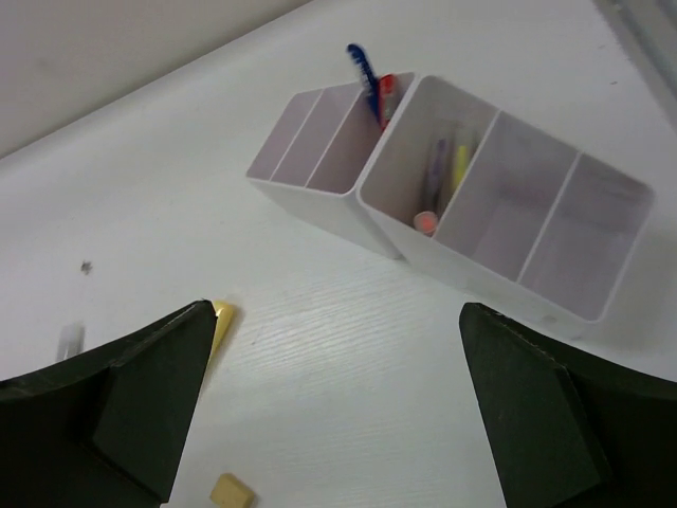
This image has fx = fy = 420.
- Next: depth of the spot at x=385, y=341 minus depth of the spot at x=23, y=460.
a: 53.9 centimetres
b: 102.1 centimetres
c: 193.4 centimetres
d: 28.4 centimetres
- d
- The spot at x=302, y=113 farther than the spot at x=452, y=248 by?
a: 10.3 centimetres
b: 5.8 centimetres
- a
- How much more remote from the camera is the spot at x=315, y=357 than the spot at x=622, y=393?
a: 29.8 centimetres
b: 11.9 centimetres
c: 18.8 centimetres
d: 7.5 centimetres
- a
